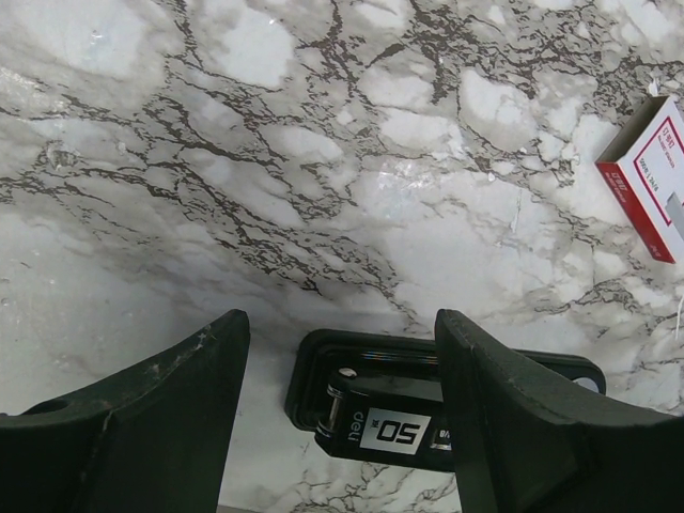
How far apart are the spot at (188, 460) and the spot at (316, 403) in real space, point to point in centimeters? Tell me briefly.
That's roughly 6.8cm.
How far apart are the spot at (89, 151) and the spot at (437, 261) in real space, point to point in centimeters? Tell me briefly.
That's roughly 11.9cm.
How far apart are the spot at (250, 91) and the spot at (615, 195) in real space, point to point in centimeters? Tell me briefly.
That's roughly 16.2cm.
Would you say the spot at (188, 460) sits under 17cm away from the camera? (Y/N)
Y.
